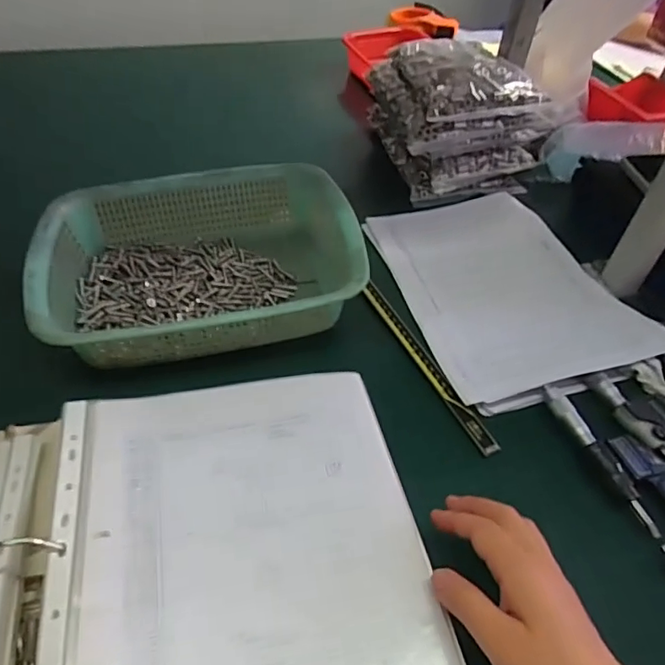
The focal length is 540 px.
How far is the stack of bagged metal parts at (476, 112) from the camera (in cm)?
70.5
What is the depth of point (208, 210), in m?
0.497
